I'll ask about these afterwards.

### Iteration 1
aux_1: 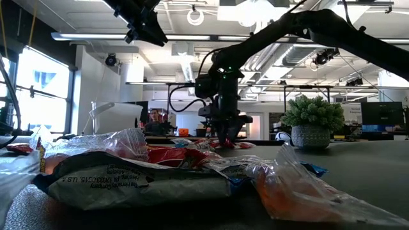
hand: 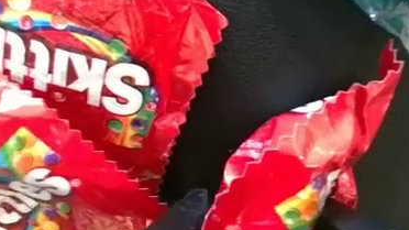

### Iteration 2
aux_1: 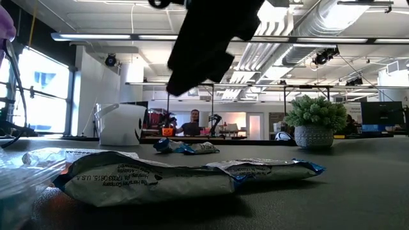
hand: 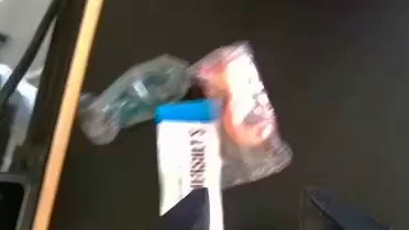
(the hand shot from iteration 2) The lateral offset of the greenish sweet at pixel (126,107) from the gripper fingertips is 6 cm left.
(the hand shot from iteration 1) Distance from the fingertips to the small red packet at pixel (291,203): 3 cm.
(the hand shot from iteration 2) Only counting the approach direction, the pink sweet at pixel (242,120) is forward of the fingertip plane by 7 cm.
